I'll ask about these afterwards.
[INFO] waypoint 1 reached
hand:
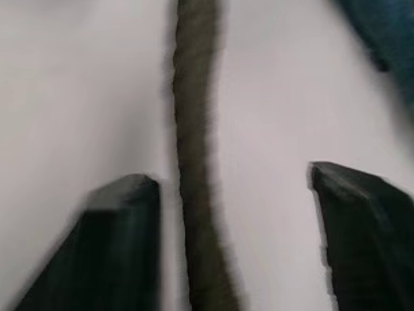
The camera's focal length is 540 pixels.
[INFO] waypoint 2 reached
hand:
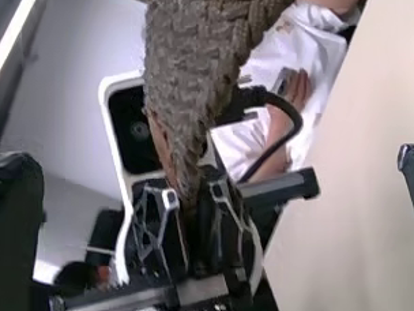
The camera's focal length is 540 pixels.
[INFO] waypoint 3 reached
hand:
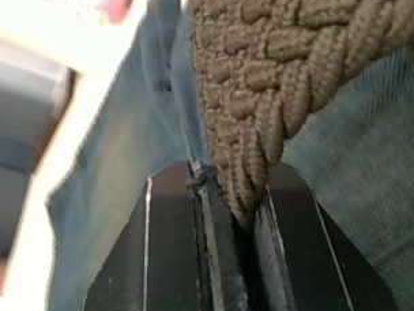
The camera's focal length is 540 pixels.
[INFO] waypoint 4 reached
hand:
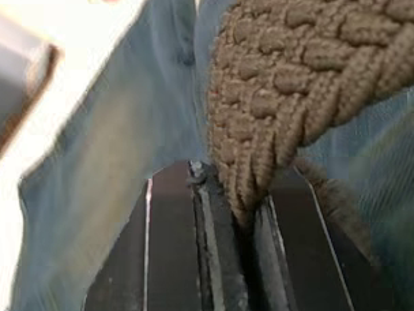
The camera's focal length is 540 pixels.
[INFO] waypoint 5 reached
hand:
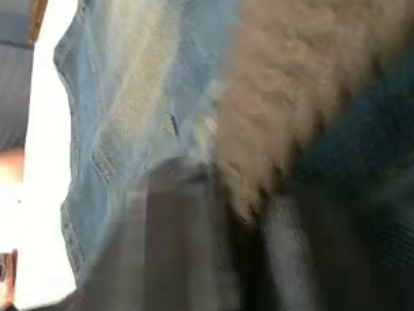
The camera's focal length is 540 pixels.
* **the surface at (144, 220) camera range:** 6.9cm.
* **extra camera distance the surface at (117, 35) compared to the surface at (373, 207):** 23.4cm.
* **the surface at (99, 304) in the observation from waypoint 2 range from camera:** 19.1cm.
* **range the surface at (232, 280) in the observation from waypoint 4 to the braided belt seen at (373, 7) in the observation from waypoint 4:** 3.8cm.
